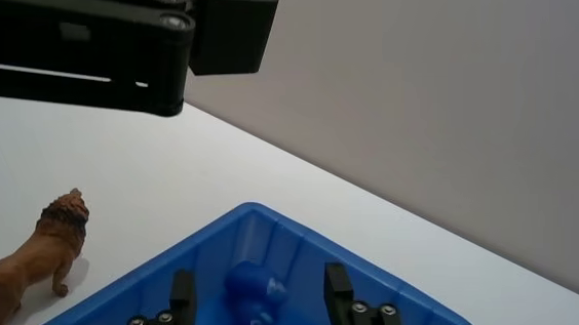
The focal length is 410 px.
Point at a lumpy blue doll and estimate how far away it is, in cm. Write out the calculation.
Position in the image: (253, 297)
Edges: (230, 304), (286, 290)
Size in pixels = √((286 − 230)² + (304 − 290)²) = 58 px
True size ≈ 4.2 cm
Depth = focal length × true size / size in pixels = 410 × 4.2 / 58 = 29.7 cm
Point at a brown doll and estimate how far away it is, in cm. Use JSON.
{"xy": [30, 261], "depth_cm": 25.6}
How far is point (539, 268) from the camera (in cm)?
43.3
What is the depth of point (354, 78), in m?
0.486
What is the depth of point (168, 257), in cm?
25.0
